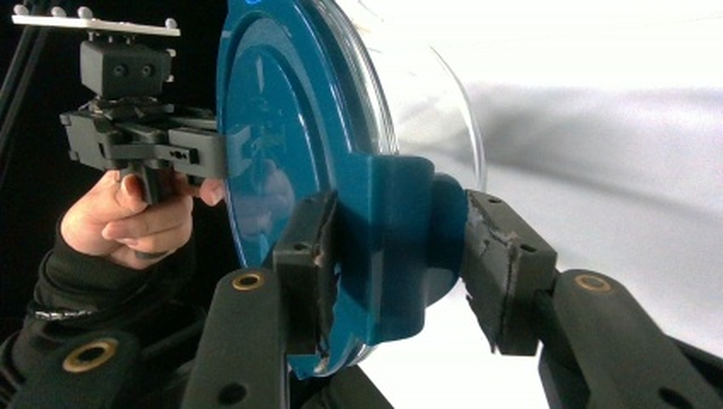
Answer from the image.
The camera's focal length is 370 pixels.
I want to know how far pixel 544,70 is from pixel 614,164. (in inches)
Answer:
3 inches
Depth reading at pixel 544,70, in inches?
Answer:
9 inches
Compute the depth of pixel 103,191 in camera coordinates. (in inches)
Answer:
10 inches
